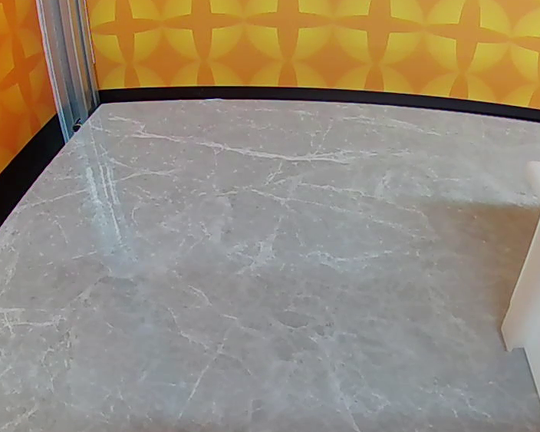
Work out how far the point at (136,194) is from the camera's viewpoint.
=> 32.6 centimeters.
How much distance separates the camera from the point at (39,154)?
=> 43.4 centimeters.
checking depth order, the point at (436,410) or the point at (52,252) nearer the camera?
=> The point at (436,410).
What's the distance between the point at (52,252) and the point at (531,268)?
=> 25.4 centimeters.
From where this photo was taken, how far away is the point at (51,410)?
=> 20.0 centimeters.
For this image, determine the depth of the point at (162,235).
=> 28.9 centimeters.
